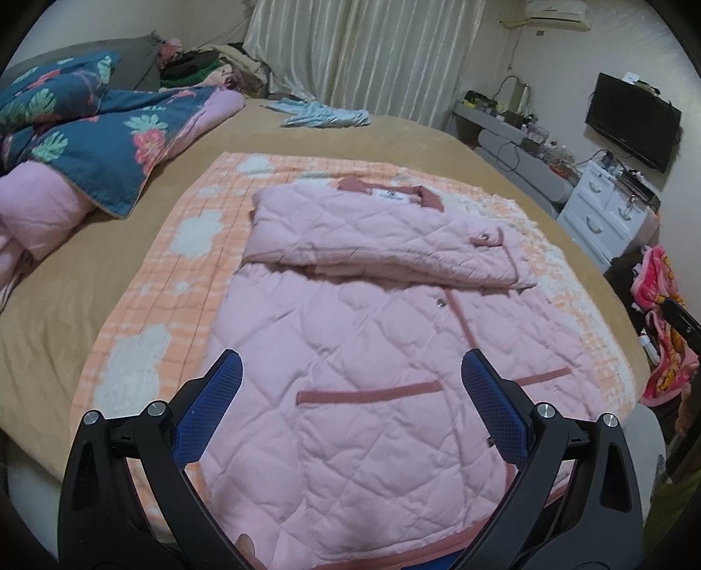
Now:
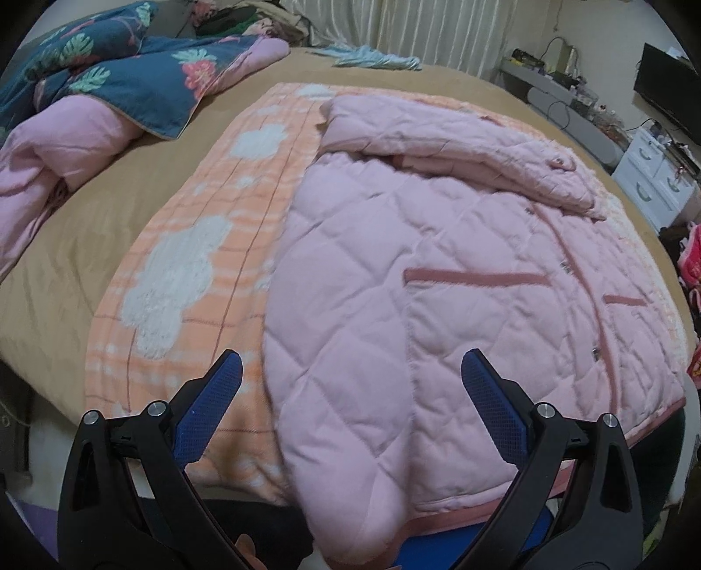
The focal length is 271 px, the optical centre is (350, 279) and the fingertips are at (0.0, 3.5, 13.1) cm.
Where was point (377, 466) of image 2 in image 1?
[281, 529]
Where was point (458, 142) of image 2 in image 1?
[368, 248]
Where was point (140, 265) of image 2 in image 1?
[103, 364]
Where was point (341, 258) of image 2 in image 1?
[246, 387]
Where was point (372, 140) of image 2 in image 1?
[286, 253]
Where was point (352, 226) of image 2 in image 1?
[258, 356]
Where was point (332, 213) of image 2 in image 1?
[243, 343]
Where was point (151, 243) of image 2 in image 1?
[109, 344]
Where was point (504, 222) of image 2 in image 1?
[403, 329]
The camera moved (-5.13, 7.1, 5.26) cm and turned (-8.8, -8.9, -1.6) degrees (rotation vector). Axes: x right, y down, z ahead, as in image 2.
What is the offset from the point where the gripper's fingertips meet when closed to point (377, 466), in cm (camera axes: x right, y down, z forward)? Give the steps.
Same point in image 1: (281, 529)
Lens distortion: too large to triangulate
Estimated depth ~ 12.2 cm
Right of the camera ~ 1.5 cm
Down from the camera ~ 10.2 cm
Offset = (right, down, depth) - fingertips = (1.5, 10.2, 12.2) - (0.0, 3.5, 13.1) = (1.5, 6.7, -0.9) cm
Between the fingers? no
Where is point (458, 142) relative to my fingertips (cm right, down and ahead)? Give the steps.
Same point in image 1: (368, 248)
Lens distortion: too large to triangulate
Estimated depth ~ 26.8 cm
Right of the camera ~ 12.7 cm
Down from the camera ~ -15.9 cm
Offset = (right, down, depth) - fingertips = (12.7, -15.9, 26.8) - (0.0, 3.5, 13.1) = (12.7, -19.4, 13.7) cm
Between the fingers? no
